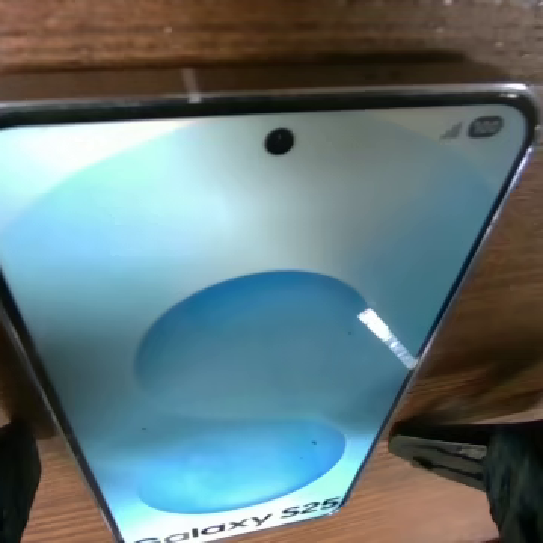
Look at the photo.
Fingertips to the phone @ (x=227, y=219): how far, in cm?
=> 5.3 centimeters
